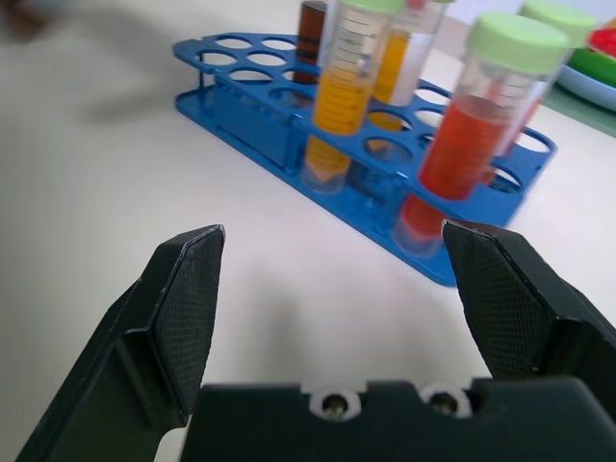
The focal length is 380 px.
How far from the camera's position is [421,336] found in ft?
0.572

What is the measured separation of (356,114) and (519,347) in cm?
15.5

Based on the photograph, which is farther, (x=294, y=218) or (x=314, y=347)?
(x=294, y=218)

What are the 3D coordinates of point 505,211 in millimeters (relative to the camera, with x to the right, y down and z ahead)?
(97, -8, 181)

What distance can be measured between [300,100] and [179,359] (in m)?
0.198

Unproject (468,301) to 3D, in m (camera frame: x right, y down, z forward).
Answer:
(0.039, 0.017, 0.091)

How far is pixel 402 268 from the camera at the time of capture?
20.5cm

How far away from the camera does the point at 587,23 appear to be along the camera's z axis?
0.168 m

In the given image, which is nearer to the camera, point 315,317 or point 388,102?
point 315,317

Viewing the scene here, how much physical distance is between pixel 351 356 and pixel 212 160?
0.151 m

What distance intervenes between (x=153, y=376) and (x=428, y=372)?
0.423 ft

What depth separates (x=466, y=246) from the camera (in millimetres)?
91

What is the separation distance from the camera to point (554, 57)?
0.130 m

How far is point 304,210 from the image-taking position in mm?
225

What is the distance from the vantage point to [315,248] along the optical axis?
20.4 cm

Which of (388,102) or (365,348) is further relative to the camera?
(388,102)

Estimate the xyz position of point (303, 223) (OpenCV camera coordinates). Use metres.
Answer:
(0.001, -0.003, 0.217)

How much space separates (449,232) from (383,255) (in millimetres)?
109

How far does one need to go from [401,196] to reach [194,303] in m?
0.142

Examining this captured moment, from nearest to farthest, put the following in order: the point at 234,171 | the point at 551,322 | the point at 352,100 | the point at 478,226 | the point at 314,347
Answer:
the point at 551,322 < the point at 478,226 < the point at 314,347 < the point at 352,100 < the point at 234,171

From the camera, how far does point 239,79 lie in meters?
0.246

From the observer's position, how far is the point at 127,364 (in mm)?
60

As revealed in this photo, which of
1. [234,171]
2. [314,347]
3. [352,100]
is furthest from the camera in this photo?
[234,171]
